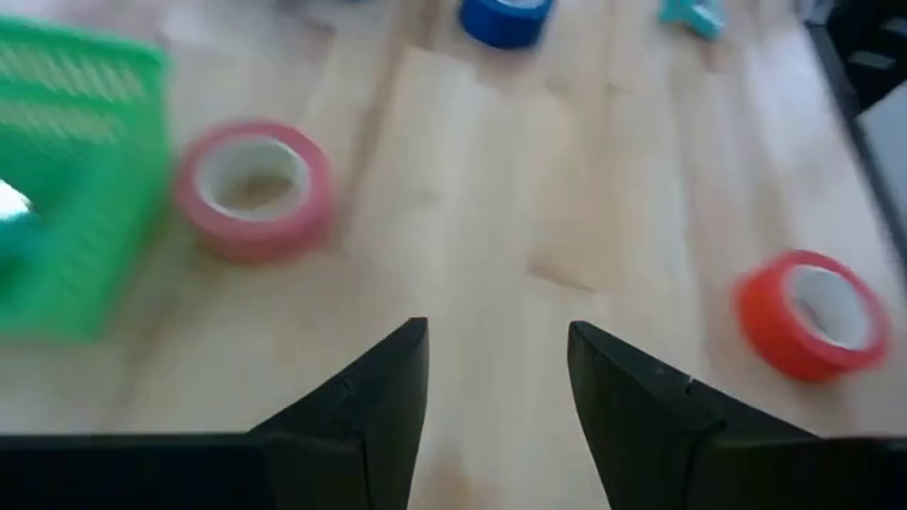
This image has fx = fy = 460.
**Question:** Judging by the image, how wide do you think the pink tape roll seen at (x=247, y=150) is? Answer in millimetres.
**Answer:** The pink tape roll seen at (x=247, y=150): about 60 mm.

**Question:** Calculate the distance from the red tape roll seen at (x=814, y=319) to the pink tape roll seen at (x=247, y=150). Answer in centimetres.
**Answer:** ~28.5 cm

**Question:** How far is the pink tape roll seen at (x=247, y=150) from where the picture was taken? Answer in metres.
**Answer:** 0.203 m, roughly.

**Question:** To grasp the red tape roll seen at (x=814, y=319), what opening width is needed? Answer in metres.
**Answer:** 0.064 m

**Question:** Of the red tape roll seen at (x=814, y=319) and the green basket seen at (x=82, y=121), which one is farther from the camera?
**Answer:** The red tape roll is further.

